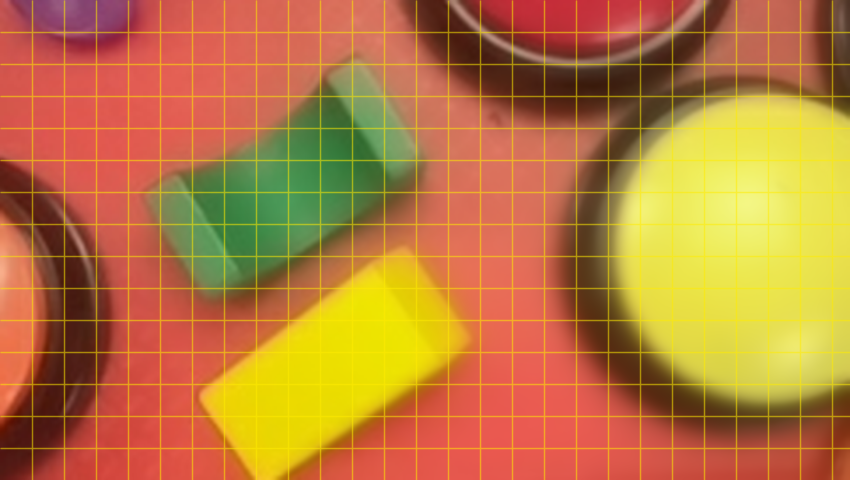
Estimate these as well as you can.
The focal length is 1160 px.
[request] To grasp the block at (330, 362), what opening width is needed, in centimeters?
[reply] 2.9
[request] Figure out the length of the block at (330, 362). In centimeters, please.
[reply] 6.4
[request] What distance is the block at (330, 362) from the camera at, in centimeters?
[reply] 27.5
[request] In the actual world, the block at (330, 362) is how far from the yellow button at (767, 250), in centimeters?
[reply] 10.4
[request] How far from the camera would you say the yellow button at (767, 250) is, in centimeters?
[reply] 25.6
